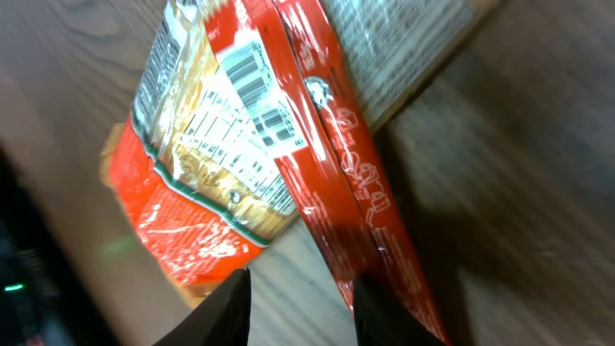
left-right and up-down from the tool axis to the pasta package near (276, 48)	Left 0.7 centimeters / up 6.7 centimeters.
end effector approach distance the pasta package near (276, 48)	1.3 centimeters.
